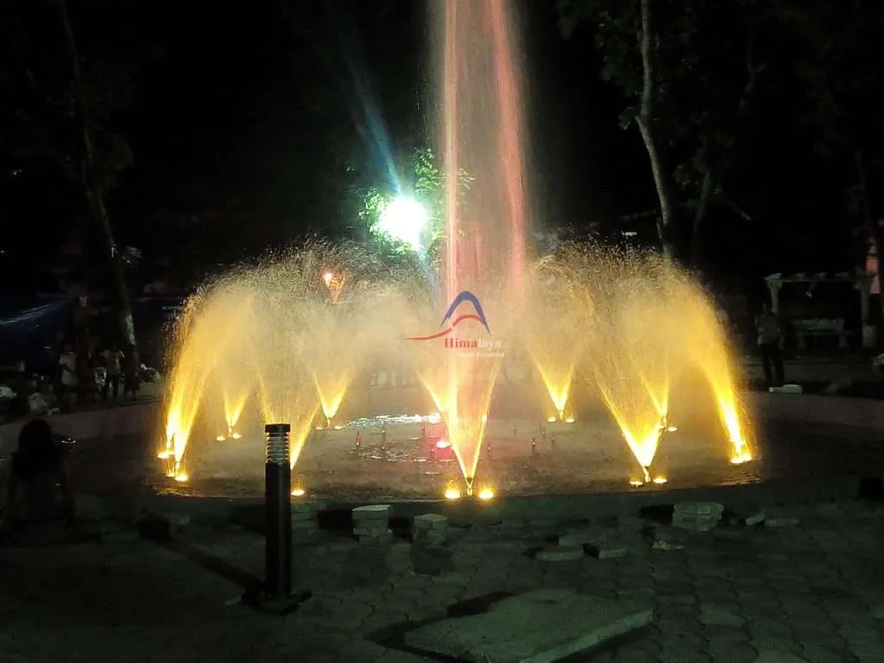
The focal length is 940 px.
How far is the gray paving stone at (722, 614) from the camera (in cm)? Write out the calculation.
Edges: (700, 616), (744, 619)
Actual span ≈ 27.2 cm
Span in the image = √((744 − 700)² + (619 − 616)²) = 44 px
Distance = focal length × actual span ÷ span in the image = 940 × 27.2 ÷ 44 = 581.1 cm
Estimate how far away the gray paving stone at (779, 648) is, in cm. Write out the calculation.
Edges: (752, 646), (796, 646)
Actual span ≈ 25.1 cm
Span in the image = 796 − 752 = 44 px
Distance = focal length × actual span ÷ span in the image = 940 × 25.1 ÷ 44 = 536.2 cm
